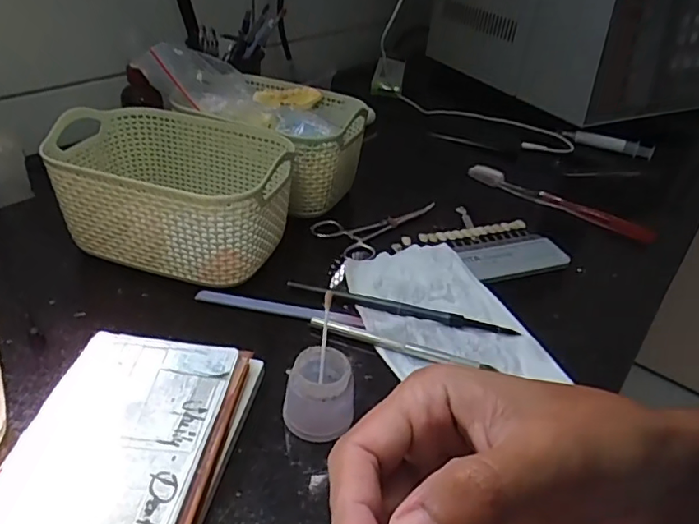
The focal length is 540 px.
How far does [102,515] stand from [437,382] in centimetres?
15.8

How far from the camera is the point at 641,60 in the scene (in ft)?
2.489

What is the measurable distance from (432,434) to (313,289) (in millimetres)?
230

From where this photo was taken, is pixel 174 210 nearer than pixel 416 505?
No

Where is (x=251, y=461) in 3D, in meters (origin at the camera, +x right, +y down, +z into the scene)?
(-0.052, 0.105, 0.286)

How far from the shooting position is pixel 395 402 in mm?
188

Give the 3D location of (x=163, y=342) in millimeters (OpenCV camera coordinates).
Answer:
(-108, 47, 316)

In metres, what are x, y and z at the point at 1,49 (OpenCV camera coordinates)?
(-0.352, -0.215, 0.549)

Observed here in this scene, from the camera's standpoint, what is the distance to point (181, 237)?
1.208ft

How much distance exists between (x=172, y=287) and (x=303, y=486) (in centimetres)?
18.6

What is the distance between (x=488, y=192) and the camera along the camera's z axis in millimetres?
583

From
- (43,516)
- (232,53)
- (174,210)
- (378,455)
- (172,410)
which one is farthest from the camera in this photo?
(232,53)

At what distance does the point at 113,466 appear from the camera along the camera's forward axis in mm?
251

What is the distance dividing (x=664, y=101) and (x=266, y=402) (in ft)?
2.540

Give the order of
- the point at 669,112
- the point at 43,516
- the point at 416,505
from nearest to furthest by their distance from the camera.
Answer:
the point at 416,505
the point at 43,516
the point at 669,112

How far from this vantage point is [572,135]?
750mm

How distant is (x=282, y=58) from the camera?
2.797ft

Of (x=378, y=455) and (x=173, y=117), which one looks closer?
(x=378, y=455)

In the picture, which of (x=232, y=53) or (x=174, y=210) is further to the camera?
(x=232, y=53)

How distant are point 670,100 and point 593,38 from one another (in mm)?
149

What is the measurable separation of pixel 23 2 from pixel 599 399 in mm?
608

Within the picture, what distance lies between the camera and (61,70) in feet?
1.896

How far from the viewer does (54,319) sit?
36.0 cm
